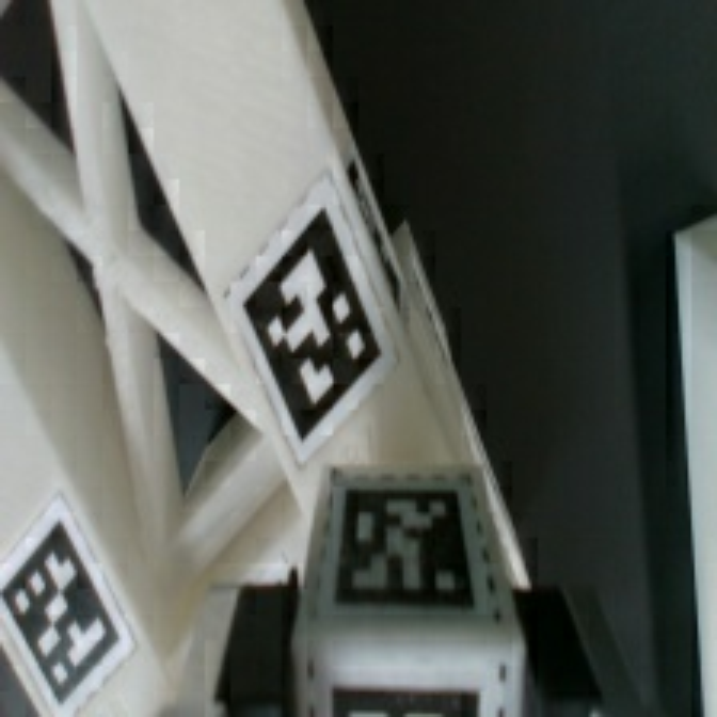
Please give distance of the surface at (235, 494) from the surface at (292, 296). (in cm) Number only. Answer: 3.5
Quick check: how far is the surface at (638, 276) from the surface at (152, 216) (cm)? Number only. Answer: 19.0
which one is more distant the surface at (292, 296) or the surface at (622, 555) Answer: surface at (622, 555)
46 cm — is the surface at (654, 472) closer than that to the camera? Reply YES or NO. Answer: YES
